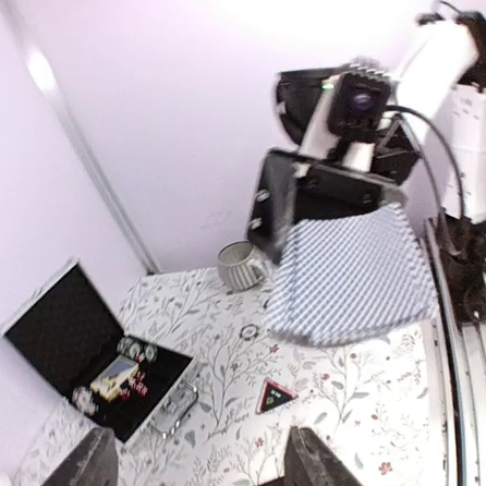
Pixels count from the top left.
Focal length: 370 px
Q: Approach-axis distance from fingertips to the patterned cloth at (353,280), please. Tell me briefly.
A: To be level with the patterned cloth at (353,280), the gripper must still advance 3.5 in.
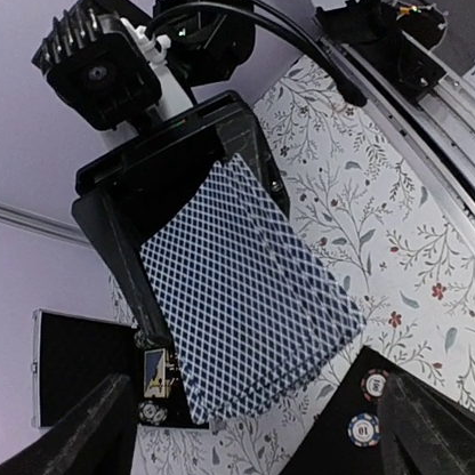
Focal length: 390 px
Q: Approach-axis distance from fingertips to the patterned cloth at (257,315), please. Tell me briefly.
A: To be level with the patterned cloth at (257,315), the gripper must still advance 1.6 in.
